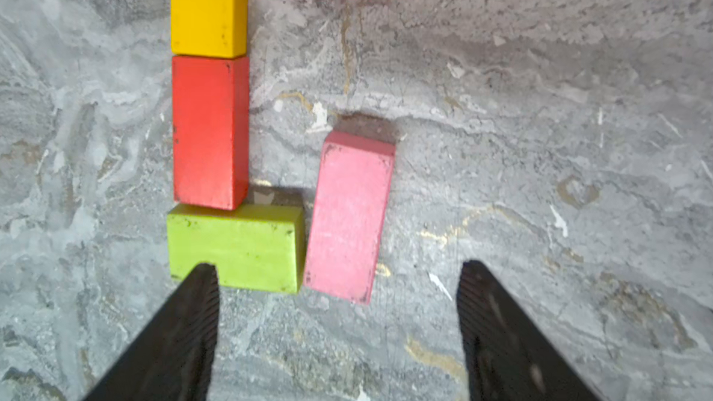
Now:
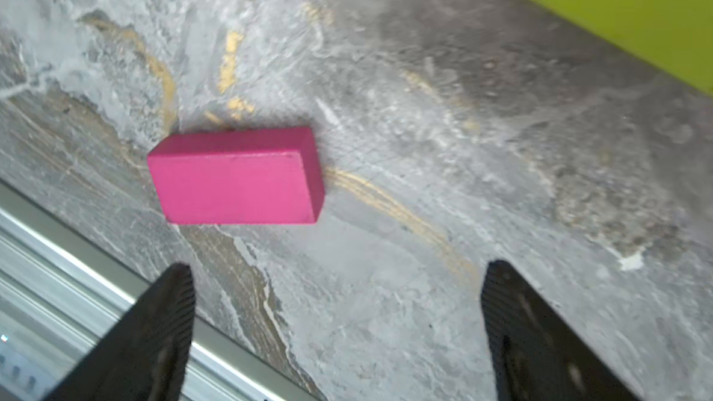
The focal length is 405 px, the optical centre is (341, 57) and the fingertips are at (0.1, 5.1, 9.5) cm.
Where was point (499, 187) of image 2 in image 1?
[262, 382]
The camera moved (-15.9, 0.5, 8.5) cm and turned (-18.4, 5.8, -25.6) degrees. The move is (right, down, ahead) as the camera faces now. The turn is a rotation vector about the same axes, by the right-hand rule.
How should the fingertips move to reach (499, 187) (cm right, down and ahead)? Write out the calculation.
In image 1: (262, 382)
Lens distortion: small
Corrected for the turn = (262, 382) rotated by (18.4, -5.8, 25.6) degrees = (144, 156)
Shift in x = 144 - 499 = -355 px
Pixels from centre = 144 - 341 = -197 px
Depth = (focal length × move right - pixels from centre × move ahead) / shift = (405 × (-15.9) - (-197) × 8.5) / (-355) = (-6439.5 - (-1674.5)) / (-355) = -4765 / (-355) = 13.4 cm
Right of the camera ≈ 5.2 cm
Down from the camera ≈ 4.0 cm
From the fingertips = (right, down, depth) - fingertips = (5.2, 4.0, 13.4) - (0.1, 5.1, 9.5) = (5.1, -1.1, 3.9) cm
Between the fingers? no
